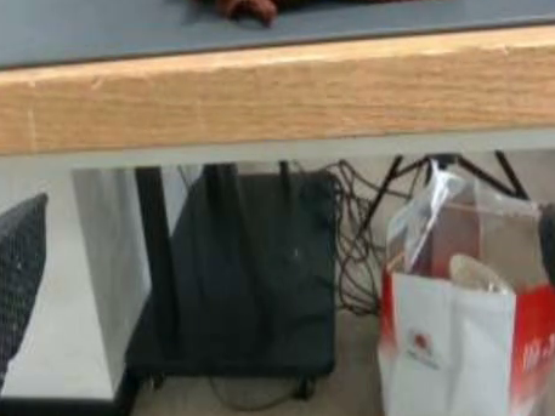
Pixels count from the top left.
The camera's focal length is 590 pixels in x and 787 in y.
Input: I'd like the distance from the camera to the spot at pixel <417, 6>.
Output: 217 mm
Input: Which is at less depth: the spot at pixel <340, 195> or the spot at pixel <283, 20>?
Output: The spot at pixel <283, 20>
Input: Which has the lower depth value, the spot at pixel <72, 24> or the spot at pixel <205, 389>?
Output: The spot at pixel <72, 24>
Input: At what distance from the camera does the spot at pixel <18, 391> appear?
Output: 1165 mm
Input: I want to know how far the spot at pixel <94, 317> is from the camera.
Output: 1085 mm
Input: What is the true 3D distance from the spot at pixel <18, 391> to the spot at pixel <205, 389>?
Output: 376 mm
